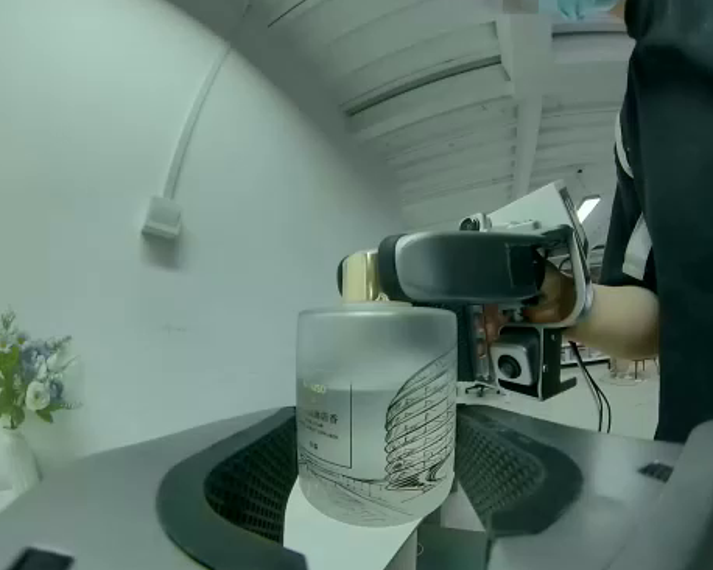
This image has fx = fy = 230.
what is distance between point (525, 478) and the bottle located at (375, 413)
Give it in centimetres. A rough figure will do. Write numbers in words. Five centimetres.
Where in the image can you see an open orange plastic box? Not in this picture.
